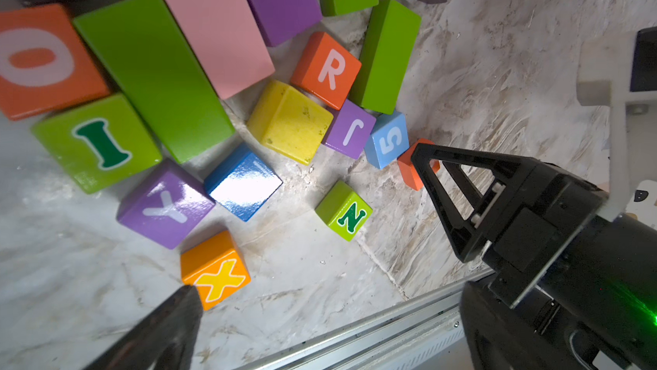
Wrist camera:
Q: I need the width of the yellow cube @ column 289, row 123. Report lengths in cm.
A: ~3.7 centimeters
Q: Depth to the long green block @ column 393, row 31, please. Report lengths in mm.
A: ~155 millimeters
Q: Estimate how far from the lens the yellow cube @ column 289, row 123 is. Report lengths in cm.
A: ~12.3 centimeters
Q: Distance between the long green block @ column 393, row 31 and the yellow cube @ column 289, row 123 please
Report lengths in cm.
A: ~8.5 centimeters
